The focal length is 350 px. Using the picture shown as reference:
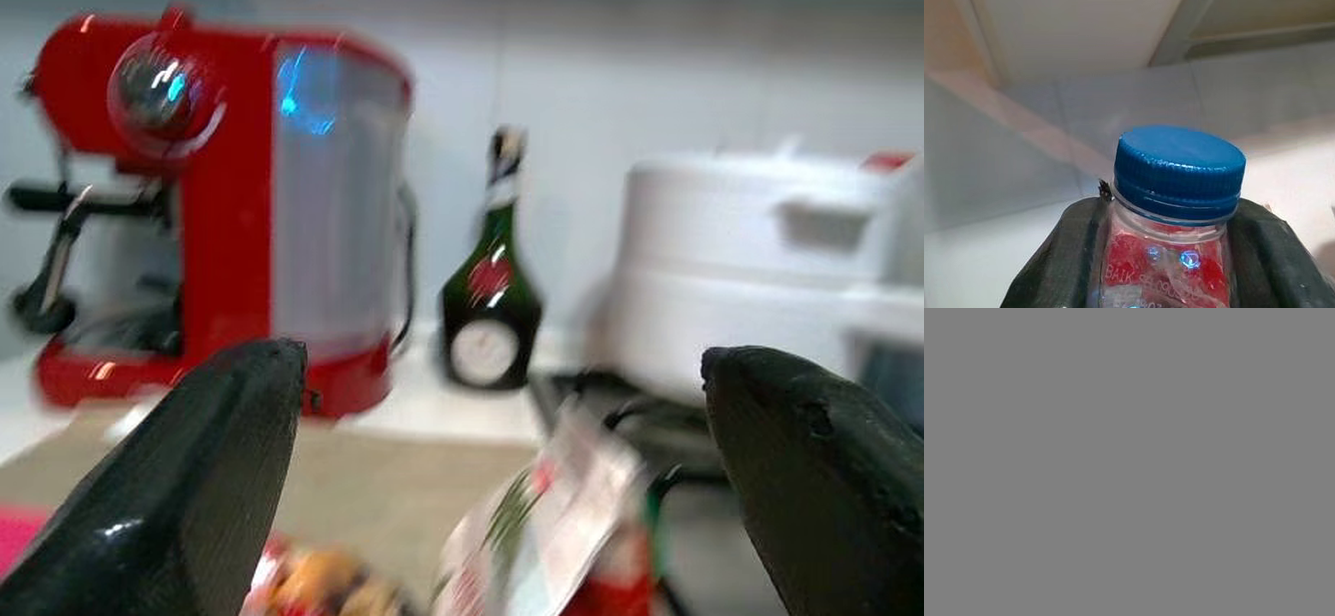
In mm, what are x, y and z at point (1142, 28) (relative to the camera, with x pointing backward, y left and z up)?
(-551, -21, 194)

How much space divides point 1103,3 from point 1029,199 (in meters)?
0.320

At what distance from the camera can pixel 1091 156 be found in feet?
2.034

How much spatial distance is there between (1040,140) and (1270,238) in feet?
1.857

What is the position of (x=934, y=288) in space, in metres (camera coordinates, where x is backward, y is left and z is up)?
(-0.511, 0.289, -0.200)

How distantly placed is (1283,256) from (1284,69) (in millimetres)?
842

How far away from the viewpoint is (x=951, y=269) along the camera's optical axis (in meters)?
0.523

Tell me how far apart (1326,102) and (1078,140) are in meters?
0.590

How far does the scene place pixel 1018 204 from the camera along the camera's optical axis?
57.0cm

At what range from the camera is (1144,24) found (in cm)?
53.8

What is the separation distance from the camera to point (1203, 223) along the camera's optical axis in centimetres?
7.3

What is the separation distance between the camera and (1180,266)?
7.7cm

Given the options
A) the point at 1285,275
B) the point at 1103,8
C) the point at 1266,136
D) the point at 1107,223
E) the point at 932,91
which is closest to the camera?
the point at 1285,275

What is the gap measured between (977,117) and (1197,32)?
1.316 feet

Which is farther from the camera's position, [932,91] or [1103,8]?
[932,91]

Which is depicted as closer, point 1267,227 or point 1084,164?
point 1267,227

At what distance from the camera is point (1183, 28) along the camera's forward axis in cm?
58.8

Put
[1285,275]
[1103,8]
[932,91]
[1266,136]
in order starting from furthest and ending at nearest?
[1266,136] → [932,91] → [1103,8] → [1285,275]

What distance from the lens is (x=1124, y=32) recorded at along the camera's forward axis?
545 mm

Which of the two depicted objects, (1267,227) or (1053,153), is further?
(1053,153)

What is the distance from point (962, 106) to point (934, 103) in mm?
42

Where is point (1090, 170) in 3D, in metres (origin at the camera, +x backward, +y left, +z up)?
(-0.614, 0.068, -0.030)

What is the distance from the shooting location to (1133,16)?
51.2 centimetres
